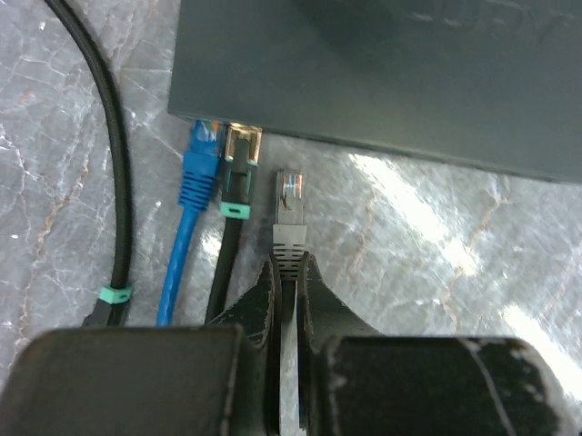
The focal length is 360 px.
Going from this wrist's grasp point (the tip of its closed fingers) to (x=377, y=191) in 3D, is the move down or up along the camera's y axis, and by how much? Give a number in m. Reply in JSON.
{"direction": "up", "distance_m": 0.031}

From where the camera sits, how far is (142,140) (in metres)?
0.147

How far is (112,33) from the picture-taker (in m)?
0.141

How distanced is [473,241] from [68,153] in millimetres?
177

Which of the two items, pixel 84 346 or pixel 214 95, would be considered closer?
pixel 84 346

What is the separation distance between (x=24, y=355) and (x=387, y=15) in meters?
0.132

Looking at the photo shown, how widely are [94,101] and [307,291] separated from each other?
11.7cm

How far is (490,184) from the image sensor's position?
0.505ft

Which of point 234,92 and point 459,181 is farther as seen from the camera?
point 459,181

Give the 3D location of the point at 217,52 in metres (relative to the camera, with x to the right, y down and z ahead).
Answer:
(-0.026, -0.056, 0.119)

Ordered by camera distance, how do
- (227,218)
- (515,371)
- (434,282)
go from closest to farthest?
(515,371)
(227,218)
(434,282)

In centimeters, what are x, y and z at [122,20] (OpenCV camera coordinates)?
(-6.9, -7.9, 14.0)

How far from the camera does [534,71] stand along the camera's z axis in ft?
0.410

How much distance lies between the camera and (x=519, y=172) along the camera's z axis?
0.427ft

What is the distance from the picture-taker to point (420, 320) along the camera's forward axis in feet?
0.528

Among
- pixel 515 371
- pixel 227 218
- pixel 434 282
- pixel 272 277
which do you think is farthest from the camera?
pixel 434 282

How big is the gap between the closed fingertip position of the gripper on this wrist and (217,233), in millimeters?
34

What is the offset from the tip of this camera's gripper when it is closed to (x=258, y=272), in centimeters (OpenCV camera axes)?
(-1.5, 0.4, 0.6)

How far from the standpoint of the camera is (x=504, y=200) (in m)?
0.155

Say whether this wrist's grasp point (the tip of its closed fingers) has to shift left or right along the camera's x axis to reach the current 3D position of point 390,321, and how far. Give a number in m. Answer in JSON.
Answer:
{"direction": "right", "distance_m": 0.044}

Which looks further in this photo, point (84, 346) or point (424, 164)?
point (424, 164)

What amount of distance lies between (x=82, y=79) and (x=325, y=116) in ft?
0.330

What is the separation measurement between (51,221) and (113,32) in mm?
82

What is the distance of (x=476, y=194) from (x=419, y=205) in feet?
0.084

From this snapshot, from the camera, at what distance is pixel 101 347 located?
0.111 ft

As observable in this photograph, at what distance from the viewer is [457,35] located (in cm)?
12.2

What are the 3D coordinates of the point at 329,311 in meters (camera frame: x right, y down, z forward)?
(0.008, 0.023, 0.089)
